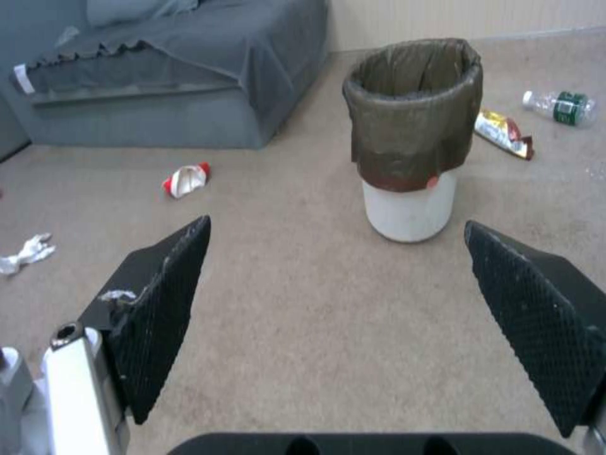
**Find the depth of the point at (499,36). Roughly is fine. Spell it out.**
one thousand three hundred thirty-seven millimetres

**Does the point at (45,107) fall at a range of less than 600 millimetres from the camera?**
nope

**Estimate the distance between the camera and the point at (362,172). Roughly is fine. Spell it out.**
six hundred sixteen millimetres

